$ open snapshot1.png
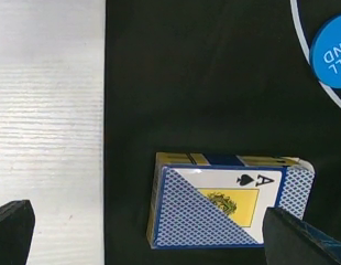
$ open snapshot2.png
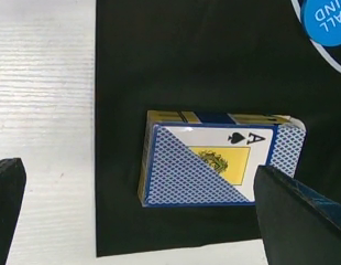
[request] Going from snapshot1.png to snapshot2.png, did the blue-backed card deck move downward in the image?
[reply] no
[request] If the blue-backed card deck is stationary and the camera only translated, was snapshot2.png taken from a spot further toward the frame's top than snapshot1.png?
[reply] no
